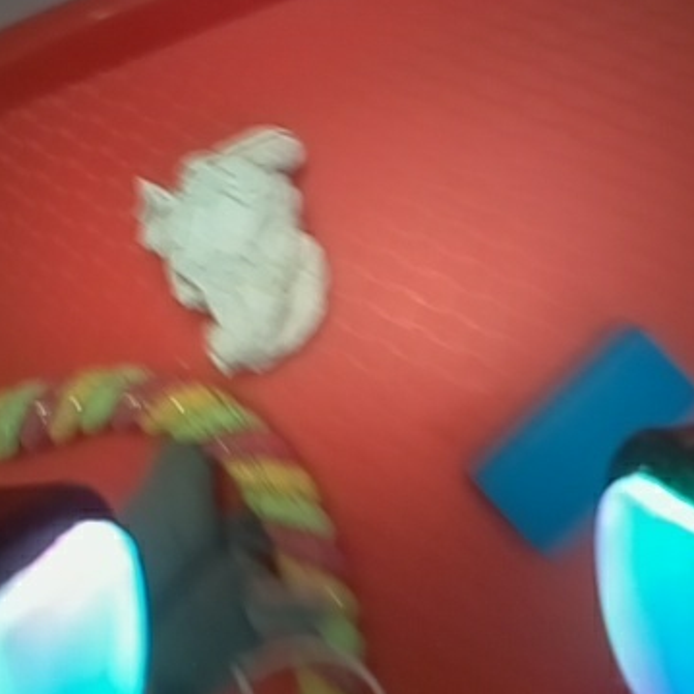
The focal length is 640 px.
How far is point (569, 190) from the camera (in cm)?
18.8
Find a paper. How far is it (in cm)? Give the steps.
Position in the image: (234, 244)
Opposite edges: (202, 154), (296, 349)
Size in pixels = √((296 − 202)² + (349 − 154)²) = 216 px
True size ≈ 6.3 cm
Distance = focal length × true size ÷ size in pixels = 640 × 6.3 ÷ 216 = 18.7 cm
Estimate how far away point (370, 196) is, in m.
0.191
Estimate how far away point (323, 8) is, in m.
0.201
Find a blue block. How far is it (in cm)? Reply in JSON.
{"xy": [580, 430], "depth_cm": 16.9}
